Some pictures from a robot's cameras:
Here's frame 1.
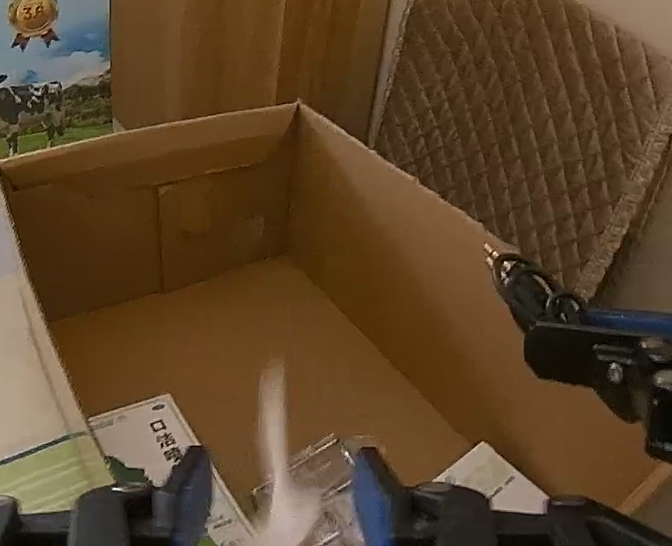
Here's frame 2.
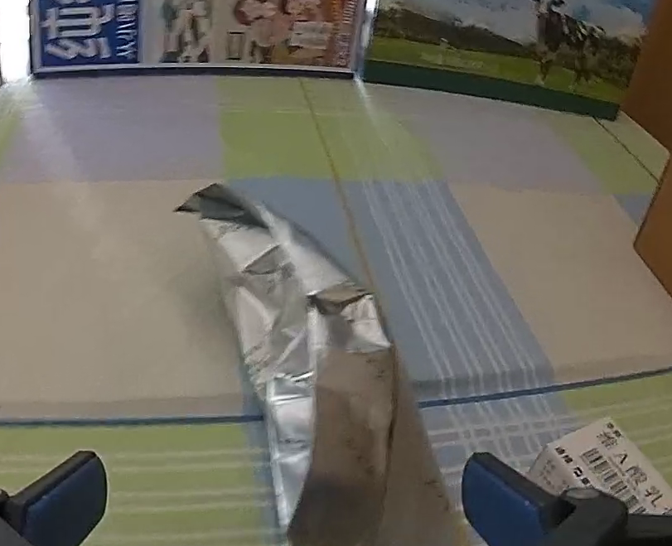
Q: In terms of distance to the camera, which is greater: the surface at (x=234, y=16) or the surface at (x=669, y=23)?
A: surface at (x=669, y=23)
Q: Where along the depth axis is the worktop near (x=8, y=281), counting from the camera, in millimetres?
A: 258
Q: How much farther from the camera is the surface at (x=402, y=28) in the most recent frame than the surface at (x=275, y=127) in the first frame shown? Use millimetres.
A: 84
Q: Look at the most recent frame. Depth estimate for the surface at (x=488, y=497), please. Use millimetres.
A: 123
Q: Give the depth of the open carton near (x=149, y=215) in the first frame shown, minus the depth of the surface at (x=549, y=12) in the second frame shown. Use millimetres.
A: -103
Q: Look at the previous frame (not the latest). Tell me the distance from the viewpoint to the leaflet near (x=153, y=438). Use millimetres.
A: 287
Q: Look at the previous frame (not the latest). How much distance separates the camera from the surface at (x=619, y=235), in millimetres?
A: 621
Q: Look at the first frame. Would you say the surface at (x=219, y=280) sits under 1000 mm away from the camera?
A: Yep
